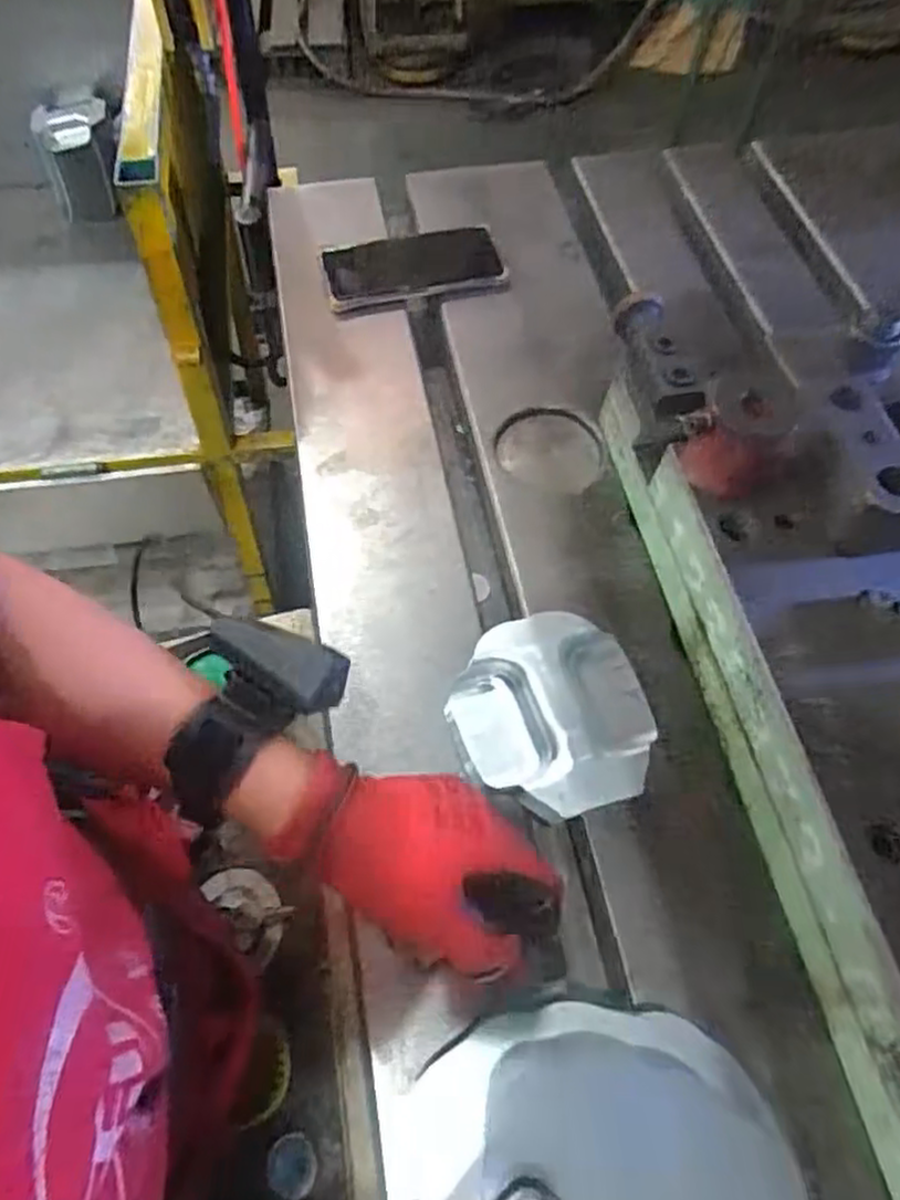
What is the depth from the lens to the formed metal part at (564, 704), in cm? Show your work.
Edges: (445, 716), (654, 718)
Real size parallel to the image plane ≈ 12.8 cm
Size in pixels = √((654 - 445)² + (718 - 716)²) = 209 px
Focal length ≈ 760 px
Depth = focal length × real size / size in pixels = 760 × 12.8 / 209 = 46.5 cm
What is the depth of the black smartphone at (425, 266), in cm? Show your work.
Edges: (326, 285), (501, 256)
Real size parallel to the image plane ≈ 16.4 cm
Size in pixels = √((501 - 326)² + (285 - 256)²) = 177 px
Depth = focal length × real size / size in pixels = 760 × 16.4 / 177 = 70.4 cm
